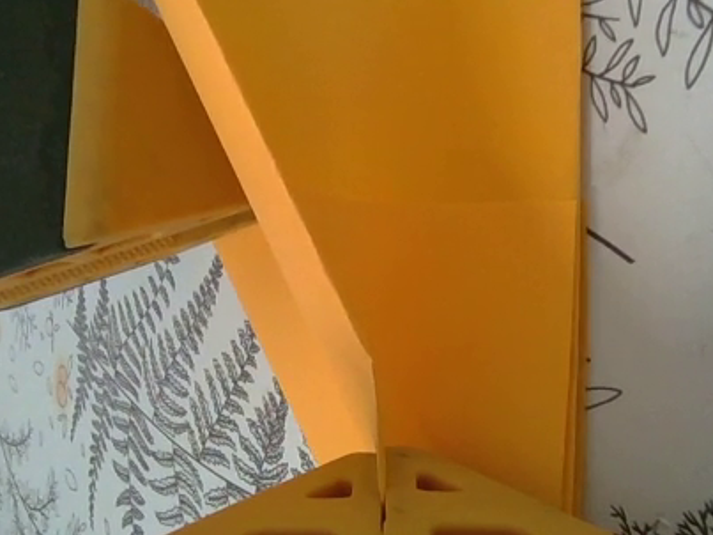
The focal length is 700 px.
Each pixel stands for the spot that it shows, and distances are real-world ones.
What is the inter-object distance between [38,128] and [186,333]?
84 mm

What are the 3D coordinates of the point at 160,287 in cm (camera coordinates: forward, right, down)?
(17.5, -4.9, 0.5)

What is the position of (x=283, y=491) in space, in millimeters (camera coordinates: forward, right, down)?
(81, -8, 25)

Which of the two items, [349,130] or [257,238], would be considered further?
[257,238]

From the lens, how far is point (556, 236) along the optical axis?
8.3cm

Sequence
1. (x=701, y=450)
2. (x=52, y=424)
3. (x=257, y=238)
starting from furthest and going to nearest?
(x=52, y=424) > (x=257, y=238) > (x=701, y=450)

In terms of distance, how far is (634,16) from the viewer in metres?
0.080

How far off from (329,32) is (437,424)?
50 millimetres

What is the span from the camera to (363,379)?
0.293ft

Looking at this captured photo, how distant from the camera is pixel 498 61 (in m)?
0.084

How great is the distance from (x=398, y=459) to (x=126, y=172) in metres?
0.051

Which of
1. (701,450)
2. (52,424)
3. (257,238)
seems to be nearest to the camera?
(701,450)

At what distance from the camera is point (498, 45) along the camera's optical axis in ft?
0.276

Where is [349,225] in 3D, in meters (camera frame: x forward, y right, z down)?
(0.085, -0.001, -0.005)

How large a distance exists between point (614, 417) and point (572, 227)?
23 mm

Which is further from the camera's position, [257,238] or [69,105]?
[257,238]

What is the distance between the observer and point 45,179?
8.8 centimetres

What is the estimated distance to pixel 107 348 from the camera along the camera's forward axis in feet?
0.659

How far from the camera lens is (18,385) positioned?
26.6cm

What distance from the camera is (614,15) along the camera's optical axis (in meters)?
0.082

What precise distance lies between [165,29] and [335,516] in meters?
0.068
